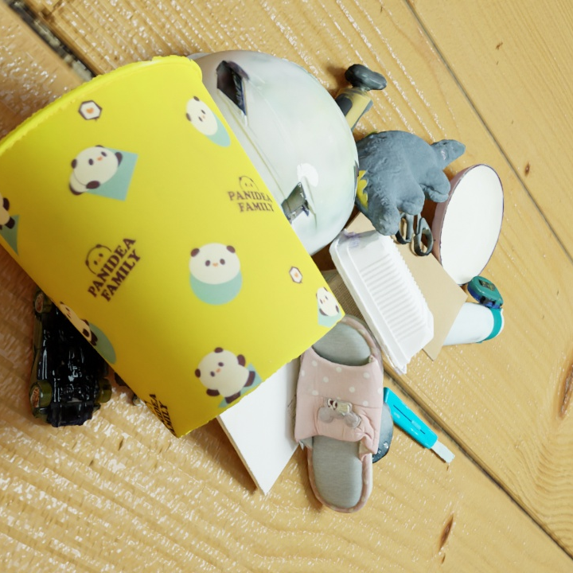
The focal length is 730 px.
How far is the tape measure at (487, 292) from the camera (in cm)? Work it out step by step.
Opposite edges: (471, 279), (501, 308)
Actual size across the line of sight ≈ 6.6 cm
Apparent size = sqrt((501 - 471)^2 + (308 - 279)^2) = 42 px
Distance from the camera = focal length * actual size / apparent size = 730 * 6.6 / 42 = 114.7 cm
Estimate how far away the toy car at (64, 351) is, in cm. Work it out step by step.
Opposite edges: (41, 291), (35, 417)
Actual size across the line of sight ≈ 12.1 cm
Apparent size = sqrt((41 - 35)^2 + (417 - 291)^2) = 126 px
Distance from the camera = focal length * actual size / apparent size = 730 * 12.1 / 126 = 70.1 cm
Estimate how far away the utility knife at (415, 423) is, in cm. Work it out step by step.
Opposite edges: (383, 391), (452, 460)
Actual size across the line of sight ≈ 14.6 cm
Apparent size = sqrt((452 - 383)^2 + (460 - 391)^2) = 98 px
Distance from the camera = focal length * actual size / apparent size = 730 * 14.6 / 98 = 108.8 cm
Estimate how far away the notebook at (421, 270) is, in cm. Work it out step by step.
Opposite edges: (357, 214), (442, 348)
Actual size across the line of sight ≈ 22.1 cm
Apparent size = sqrt((442 - 357)^2 + (348 - 214)^2) = 159 px
Distance from the camera = focal length * actual size / apparent size = 730 * 22.1 / 159 = 101.5 cm
